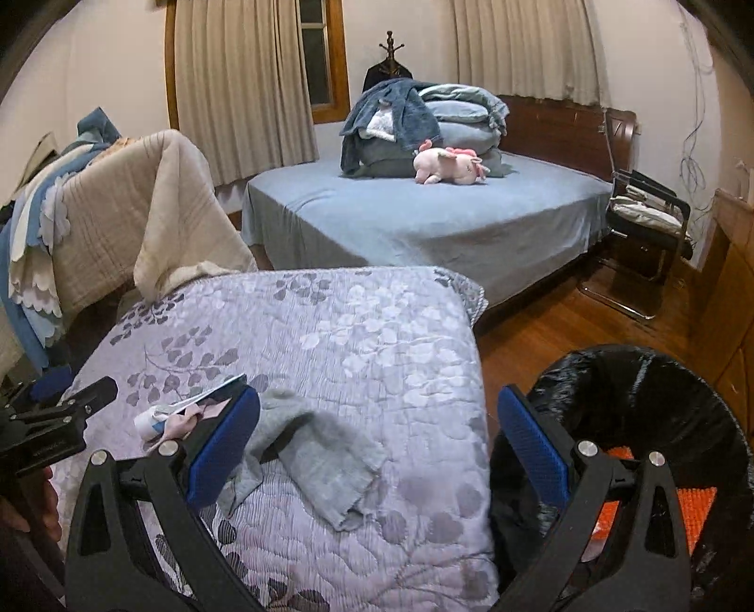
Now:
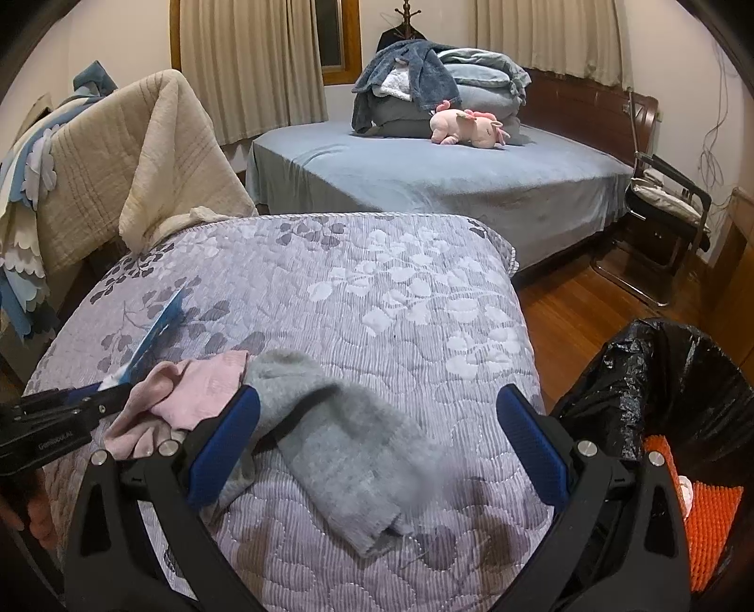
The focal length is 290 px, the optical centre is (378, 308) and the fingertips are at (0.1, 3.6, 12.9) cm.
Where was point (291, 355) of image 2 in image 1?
[285, 392]
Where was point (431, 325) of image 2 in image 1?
[394, 366]
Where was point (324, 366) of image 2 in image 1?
[313, 400]
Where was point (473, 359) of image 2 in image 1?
[425, 392]
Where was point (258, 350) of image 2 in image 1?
[263, 389]
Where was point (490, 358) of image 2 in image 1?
[438, 391]
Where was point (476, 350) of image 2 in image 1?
[428, 385]
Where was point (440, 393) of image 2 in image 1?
[398, 417]
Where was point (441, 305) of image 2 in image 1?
[403, 350]
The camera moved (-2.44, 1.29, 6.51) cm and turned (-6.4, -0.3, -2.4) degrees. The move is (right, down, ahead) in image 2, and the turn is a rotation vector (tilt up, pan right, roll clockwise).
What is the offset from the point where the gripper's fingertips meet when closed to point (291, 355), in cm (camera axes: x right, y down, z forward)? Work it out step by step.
In image 1: (285, 392)
Lens distortion: small
Without the rotation = (285, 392) rotated by (6.4, 0.3, 2.4) degrees = (286, 354)
Parallax in x = 286 - 291 = -5 px, too small to triangulate
Estimated depth ≈ 15.5 cm
Right of the camera ≈ -4.9 cm
Down from the camera ≈ 2.6 cm
Offset = (right, down, depth) - fingertips = (-4.9, 2.6, 15.5) - (0.1, 3.6, 12.9) = (-5.0, -1.0, 2.6) cm
Is that point where the fingertips would close? no
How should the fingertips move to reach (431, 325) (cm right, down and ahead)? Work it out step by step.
In image 1: (394, 366)
Lens distortion: small
Without the rotation = (394, 366) rotated by (6.4, 0.3, 2.4) degrees = (394, 334)
Parallax in x = 394 - 431 = -37 px
Pixels from centre = 394 - 378 = 16 px
Depth = (focal length × move right - pixels from centre × move ahead) / parallax = (290 × (-2.44) - 16 × 6.51) / (-37) = (-707.6 - 104.16) / (-37) = -811.76 / (-37) = 21.9 cm
Right of the camera = (x - centre x) × depth / focal length = (431 - 378) × 21.9 / 290 = 4.0 cm
Down from the camera = (y - centre y) × depth / focal length = (325 - 308) × 21.9 / 290 = 1.3 cm
Offset = (right, down, depth) - fingertips = (4.0, 1.3, 21.9) - (0.1, 3.6, 12.9) = (3.9, -2.3, 9.0) cm
Is that point where the fingertips would close? no
